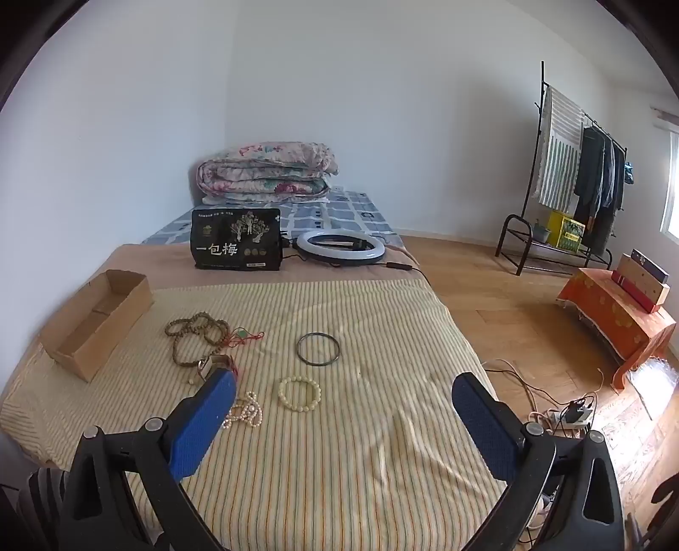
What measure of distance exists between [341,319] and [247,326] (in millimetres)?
172

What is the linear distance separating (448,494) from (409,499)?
0.157ft

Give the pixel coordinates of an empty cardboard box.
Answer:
[96, 318]

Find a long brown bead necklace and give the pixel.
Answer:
[195, 335]

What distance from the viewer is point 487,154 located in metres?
1.590

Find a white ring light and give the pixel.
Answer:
(342, 248)

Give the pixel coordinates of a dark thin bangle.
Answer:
(318, 349)

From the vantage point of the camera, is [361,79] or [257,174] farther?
[361,79]

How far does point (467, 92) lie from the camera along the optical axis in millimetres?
1328

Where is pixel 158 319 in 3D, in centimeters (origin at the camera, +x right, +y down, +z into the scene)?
(-36.1, 5.0, 42.2)

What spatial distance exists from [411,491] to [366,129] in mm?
1863

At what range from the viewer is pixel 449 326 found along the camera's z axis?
0.493 m

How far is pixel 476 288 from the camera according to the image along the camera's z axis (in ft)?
4.403

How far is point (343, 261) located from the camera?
65.5 centimetres

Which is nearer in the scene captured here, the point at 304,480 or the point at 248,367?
the point at 304,480

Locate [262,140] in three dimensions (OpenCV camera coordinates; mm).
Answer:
(-541, -1048, 1497)

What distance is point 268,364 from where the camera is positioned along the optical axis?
371 millimetres

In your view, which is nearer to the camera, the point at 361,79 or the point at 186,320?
the point at 186,320

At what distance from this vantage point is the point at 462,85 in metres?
1.298

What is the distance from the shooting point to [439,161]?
5.392 feet

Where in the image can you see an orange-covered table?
[615,322]

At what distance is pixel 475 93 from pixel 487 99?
11.7cm

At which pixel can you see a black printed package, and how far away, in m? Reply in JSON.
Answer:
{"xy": [237, 245], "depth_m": 0.591}
